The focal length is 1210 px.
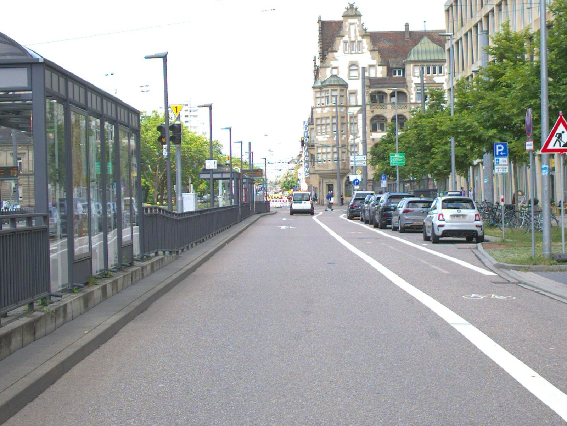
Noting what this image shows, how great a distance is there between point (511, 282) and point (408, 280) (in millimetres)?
1925

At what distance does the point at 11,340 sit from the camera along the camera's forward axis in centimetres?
1018

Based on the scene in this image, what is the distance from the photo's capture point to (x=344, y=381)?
397 inches

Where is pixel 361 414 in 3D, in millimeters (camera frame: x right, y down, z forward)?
(547, 1402, 8516)

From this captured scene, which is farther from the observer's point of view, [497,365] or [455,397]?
[497,365]

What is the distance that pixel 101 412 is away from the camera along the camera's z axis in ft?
28.0

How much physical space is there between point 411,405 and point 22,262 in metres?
4.19

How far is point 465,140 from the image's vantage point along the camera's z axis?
5424 centimetres

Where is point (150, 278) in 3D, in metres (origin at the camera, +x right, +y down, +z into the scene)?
(-2.14, 1.05, 19.62)

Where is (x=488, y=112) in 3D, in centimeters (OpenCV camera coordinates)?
(836, -408, 4942)

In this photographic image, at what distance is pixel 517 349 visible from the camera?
12106 millimetres

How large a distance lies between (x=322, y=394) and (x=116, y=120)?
32.4 feet

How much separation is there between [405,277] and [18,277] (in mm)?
12787

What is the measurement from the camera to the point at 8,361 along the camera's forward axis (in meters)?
9.99

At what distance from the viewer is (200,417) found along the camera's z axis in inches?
332

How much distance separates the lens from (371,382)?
9.96 metres

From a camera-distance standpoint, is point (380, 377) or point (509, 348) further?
point (509, 348)

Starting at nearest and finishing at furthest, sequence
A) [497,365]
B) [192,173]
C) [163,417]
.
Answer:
[163,417]
[497,365]
[192,173]

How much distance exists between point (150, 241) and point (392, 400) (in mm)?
12417

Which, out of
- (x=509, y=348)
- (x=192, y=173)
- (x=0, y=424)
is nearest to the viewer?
(x=0, y=424)

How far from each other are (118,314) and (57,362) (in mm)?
3968

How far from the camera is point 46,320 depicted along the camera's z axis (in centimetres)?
1155

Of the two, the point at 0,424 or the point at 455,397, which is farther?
the point at 455,397
